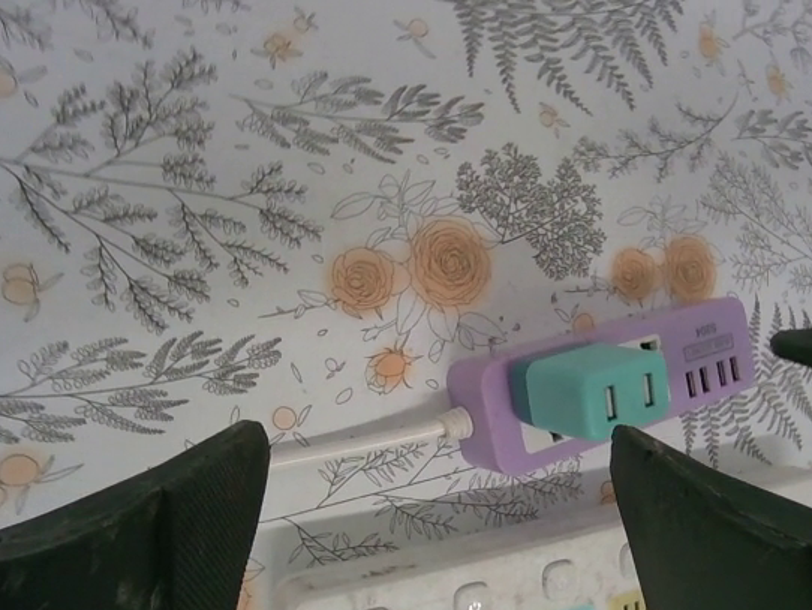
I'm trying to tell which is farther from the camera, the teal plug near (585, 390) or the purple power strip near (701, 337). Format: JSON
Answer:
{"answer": "purple power strip"}
